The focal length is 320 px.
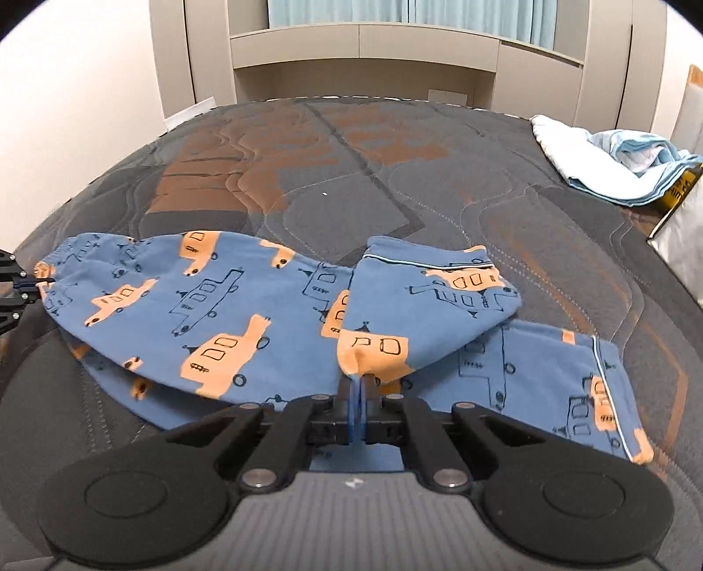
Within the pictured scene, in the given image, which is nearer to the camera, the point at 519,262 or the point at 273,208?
the point at 519,262

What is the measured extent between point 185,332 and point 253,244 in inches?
4.90

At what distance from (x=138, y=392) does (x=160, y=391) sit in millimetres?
23

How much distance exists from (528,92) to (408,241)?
1.555 m

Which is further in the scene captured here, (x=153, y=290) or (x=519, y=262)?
(x=519, y=262)

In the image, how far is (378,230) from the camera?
37.5cm

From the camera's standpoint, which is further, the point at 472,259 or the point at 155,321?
the point at 472,259

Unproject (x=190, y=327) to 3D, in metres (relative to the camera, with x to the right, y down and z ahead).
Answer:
(-0.142, 0.018, 0.256)

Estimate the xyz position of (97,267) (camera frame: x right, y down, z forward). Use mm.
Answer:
(-313, -48, 301)

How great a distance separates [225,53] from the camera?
127.0 centimetres

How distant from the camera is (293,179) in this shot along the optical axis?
1.591ft

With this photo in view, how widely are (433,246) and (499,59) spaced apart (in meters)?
1.518

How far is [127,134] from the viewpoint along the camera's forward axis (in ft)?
4.210

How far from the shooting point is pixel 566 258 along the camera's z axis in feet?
1.136

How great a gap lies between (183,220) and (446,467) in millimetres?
475

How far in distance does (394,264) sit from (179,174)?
52.2cm

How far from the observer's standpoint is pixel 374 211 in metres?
0.407

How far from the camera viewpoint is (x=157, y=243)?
33.2 cm

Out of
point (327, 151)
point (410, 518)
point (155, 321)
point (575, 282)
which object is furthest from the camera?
point (327, 151)

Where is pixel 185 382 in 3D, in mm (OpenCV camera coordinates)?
(-122, 55, 207)

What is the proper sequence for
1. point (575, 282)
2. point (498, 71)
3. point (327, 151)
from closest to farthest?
point (575, 282)
point (327, 151)
point (498, 71)

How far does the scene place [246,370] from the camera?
22.6 centimetres

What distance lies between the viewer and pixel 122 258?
12.61 inches
